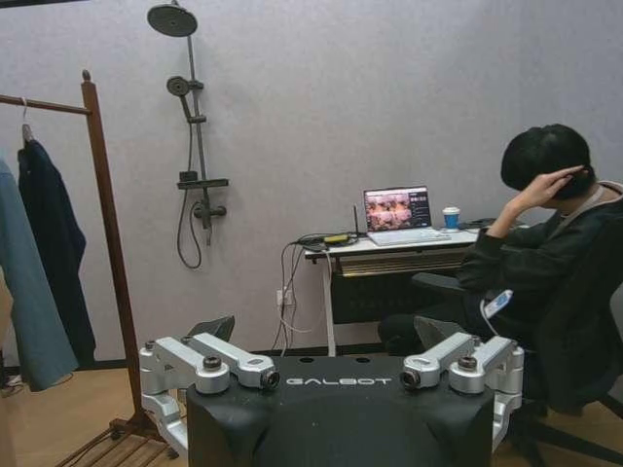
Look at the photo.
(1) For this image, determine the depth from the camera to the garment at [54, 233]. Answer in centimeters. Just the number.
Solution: 105.5
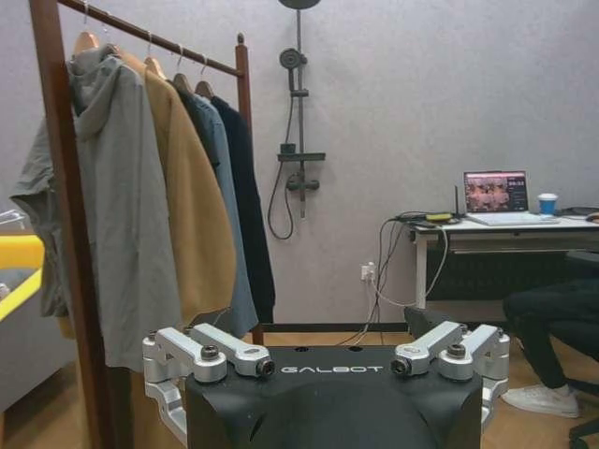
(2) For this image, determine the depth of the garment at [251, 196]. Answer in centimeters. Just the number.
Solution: 103.9
